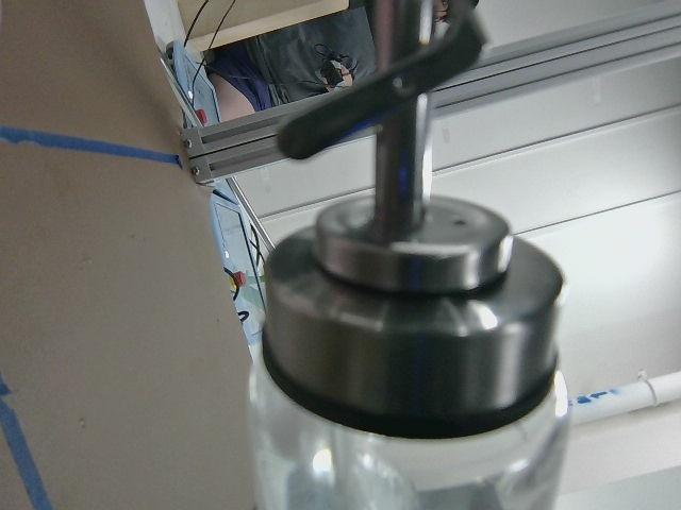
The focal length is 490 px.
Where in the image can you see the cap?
[410,287]

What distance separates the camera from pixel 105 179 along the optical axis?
387 millimetres

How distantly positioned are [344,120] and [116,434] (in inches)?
9.84

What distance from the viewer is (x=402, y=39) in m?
0.194

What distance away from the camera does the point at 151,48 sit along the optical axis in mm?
567

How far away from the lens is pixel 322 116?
19.8cm

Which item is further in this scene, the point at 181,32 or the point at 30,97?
the point at 181,32

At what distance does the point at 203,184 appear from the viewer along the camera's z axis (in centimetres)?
60.0

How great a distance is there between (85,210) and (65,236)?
0.122 ft

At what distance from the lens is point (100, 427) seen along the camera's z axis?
29.8cm

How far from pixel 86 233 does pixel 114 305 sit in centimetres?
5.4

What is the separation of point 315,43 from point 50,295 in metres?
1.381

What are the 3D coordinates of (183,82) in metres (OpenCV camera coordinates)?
(-0.293, -0.318, 0.912)

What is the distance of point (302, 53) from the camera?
4.905 ft

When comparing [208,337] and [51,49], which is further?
[208,337]

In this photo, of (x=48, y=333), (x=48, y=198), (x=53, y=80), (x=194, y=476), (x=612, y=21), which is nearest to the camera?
(x=48, y=333)

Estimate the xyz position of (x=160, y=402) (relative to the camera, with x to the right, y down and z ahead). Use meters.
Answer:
(-0.140, 0.115, 0.378)

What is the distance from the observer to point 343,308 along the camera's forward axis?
0.721 feet
